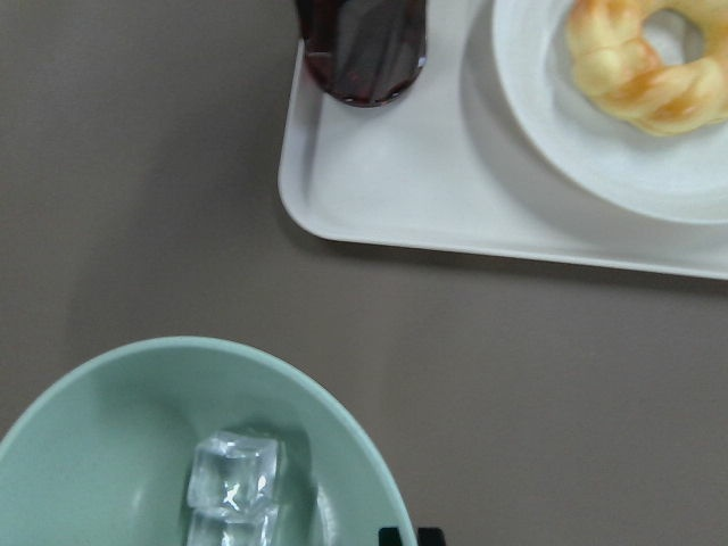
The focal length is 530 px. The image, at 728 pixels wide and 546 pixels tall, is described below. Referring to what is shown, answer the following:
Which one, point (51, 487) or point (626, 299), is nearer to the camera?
point (51, 487)

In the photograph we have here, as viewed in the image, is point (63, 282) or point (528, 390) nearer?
point (528, 390)

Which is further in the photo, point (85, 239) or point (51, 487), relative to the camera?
point (85, 239)

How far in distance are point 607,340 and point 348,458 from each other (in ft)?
0.526

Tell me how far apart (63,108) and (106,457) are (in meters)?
0.224

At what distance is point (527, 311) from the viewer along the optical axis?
0.282 metres

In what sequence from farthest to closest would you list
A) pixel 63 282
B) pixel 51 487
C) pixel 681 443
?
pixel 63 282, pixel 681 443, pixel 51 487

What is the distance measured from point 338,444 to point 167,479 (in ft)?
0.227

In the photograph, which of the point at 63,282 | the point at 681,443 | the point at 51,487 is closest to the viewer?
the point at 51,487

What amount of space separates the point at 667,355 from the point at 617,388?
32mm

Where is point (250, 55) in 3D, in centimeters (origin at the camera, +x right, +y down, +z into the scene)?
(-6.8, -12.8, 31.1)

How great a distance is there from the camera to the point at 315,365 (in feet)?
0.933

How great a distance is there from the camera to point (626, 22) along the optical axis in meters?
0.274

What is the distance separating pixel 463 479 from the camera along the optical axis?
0.893 ft

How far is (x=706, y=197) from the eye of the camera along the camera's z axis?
0.281 metres

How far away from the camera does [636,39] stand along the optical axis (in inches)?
10.76

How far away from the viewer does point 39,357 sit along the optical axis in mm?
294

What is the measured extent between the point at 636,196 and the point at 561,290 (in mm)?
65

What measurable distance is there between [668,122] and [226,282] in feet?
0.823

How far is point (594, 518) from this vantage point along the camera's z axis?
0.266 metres

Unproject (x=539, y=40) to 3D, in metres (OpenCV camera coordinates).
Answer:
(0.098, -0.130, 0.295)

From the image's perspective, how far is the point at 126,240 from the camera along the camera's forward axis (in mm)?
300

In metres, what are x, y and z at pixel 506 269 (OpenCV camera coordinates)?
(0.077, -0.001, 0.285)
